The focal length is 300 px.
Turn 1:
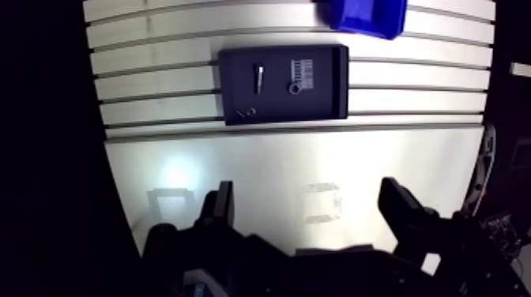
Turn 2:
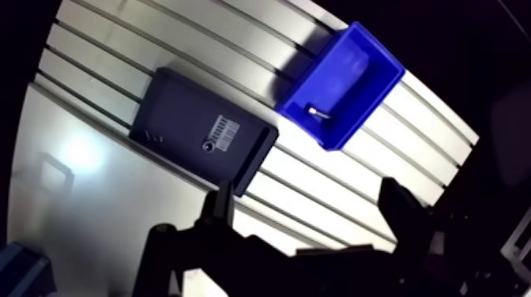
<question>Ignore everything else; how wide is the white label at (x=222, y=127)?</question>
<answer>1.4in</answer>
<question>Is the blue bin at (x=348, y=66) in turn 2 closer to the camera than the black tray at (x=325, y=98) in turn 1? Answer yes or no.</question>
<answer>Yes</answer>
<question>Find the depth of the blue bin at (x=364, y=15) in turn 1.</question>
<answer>17.7in</answer>
